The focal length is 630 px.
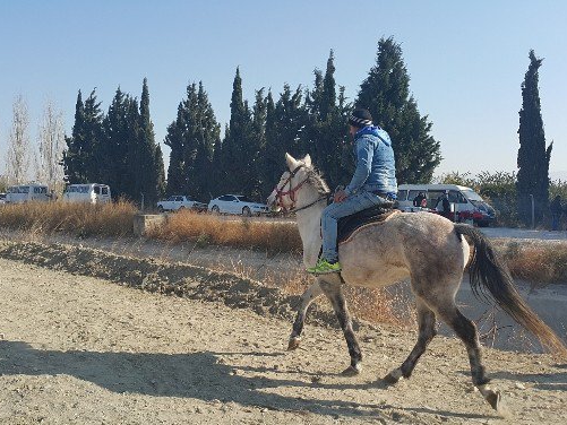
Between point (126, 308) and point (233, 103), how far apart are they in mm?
46429

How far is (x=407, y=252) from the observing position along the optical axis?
6.27m

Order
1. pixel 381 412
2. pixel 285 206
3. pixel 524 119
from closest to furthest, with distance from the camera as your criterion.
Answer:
pixel 381 412 → pixel 285 206 → pixel 524 119

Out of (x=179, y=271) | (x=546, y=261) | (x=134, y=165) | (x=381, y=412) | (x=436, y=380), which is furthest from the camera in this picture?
(x=134, y=165)

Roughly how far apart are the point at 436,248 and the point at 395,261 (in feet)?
1.75

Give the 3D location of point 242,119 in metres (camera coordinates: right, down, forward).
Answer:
(-3.29, -7.59, 51.18)

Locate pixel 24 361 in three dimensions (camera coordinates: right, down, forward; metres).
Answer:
(-2.58, 1.48, 6.40)

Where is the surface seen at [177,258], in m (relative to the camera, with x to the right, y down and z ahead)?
(-3.38, 1.46, 20.19)

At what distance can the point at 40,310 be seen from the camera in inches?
354

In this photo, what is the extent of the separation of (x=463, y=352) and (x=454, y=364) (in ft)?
2.66

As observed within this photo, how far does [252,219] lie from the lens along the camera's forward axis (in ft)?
76.2

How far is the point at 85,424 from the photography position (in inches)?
193

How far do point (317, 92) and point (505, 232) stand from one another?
19341 millimetres

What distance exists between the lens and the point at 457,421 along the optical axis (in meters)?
5.53

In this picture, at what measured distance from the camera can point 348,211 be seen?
22.7ft

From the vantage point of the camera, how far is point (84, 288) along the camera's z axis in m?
11.1

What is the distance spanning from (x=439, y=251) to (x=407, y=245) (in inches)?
13.1

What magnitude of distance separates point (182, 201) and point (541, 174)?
26.8 m

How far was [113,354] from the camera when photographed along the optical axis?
6.89 metres

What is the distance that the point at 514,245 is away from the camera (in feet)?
58.4

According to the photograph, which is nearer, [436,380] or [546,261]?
[436,380]

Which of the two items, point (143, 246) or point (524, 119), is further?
point (524, 119)

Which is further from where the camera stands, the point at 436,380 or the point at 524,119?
the point at 524,119
